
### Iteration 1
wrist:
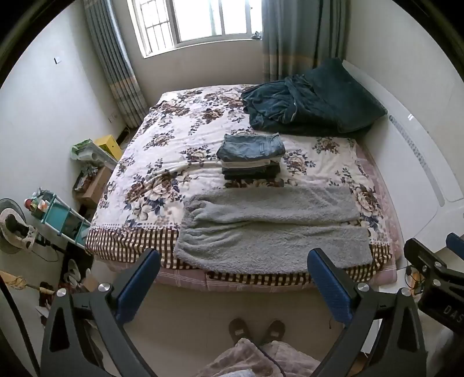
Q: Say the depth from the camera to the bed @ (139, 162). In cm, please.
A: Estimated at 120.5 cm.
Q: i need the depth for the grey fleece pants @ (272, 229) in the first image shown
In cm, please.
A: Estimated at 88.3 cm.

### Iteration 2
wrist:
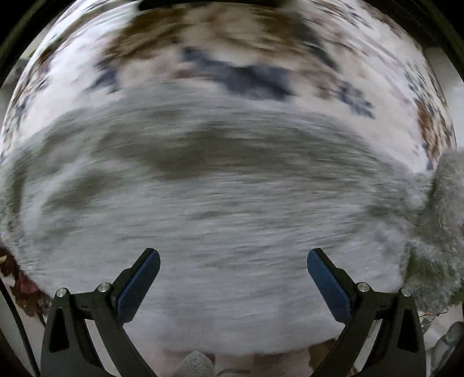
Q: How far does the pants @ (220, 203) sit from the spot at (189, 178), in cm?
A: ~6.3 cm
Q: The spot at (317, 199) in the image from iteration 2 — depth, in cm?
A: 28.9 cm from the camera.
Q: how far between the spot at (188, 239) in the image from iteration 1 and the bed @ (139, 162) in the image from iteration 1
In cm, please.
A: roughly 78.6 cm
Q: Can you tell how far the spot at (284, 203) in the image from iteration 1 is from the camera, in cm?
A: The camera is 95.4 cm from the spot at (284, 203) in the image from iteration 1.
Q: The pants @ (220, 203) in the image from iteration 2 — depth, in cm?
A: Close to 27.1 cm.
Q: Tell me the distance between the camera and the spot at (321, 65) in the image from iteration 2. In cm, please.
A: I'd estimate 28.8 cm.
